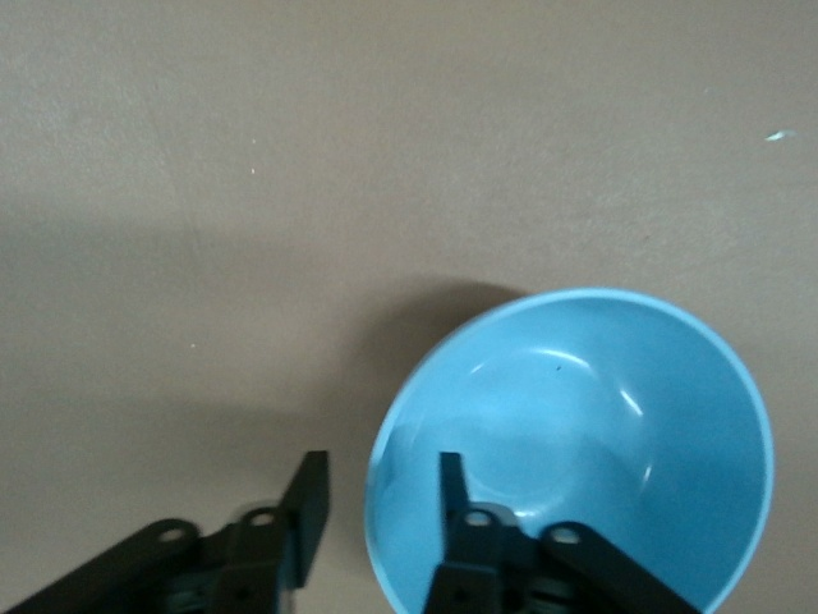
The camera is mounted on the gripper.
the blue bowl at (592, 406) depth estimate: 0.191 m.
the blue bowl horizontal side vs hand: Right.
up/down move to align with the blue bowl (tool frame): Up: 0.024 m.
